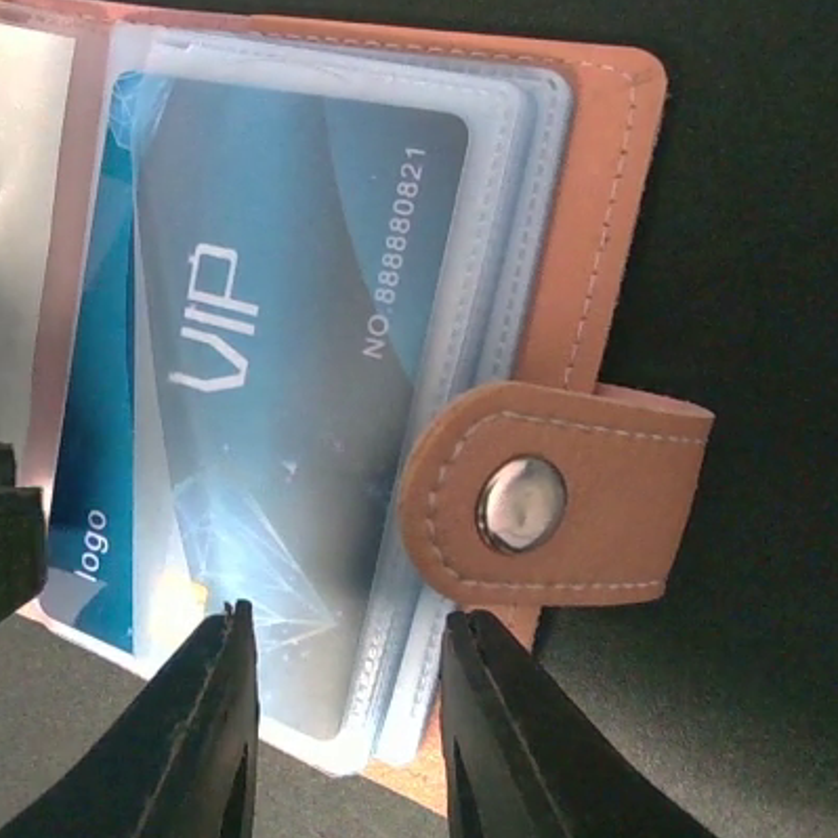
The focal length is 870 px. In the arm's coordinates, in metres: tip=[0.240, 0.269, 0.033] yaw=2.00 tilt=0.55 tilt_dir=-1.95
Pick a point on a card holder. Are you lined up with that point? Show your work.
Card holder: pixel (620, 450)
Where the gripper would land: (417, 621)
Error right in the image ≈ 0.027 m
Error up in the image ≈ 0.025 m
Image right, in the arm's axes = (cos(yaw), sin(yaw)) = (cos(2.00), sin(2.00)) = (-0.416, 0.909)
Image up, in the arm's axes = (-sin(yaw), cos(yaw)) = (-0.909, -0.416)
Move = error right × image right + error up × image up = 0.027 × (-0.416, 0.909) + 0.025 × (-0.909, -0.416) = (-0.034, 0.014) m
Target = tip + move = (0.240, 0.269) + (-0.034, 0.014) = (0.206, 0.283) m
Distance to move = √((-0.034)² + 0.014²) = 0.037 m
Lined up (within 0.02 m)? 0.037 ≥ 0.02, so no
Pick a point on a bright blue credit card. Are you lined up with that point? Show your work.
Bright blue credit card: pixel (288, 215)
Where the gripper would land: (417, 621)
Error right in the image ≈ -0.016 m
Error up in the image ≈ 0.054 m
Image right, in the arm's axes = (cos(yaw), sin(yaw)) = (cos(2.00), sin(2.00)) = (-0.416, 0.909)
Image up, in the arm's axes = (-sin(yaw), cos(yaw)) = (-0.909, -0.416)
Move = error right × image right + error up × image up = -0.016 × (-0.416, 0.909) + 0.054 × (-0.909, -0.416) = (-0.042, -0.037) m
Target = tip + move = (0.240, 0.269) + (-0.042, -0.037) = (0.198, 0.232) m
Distance to move = √((-0.042)² + (-0.037)²) = 0.056 m
Lined up (within 0.02 m)? 0.056 ≥ 0.02, so no
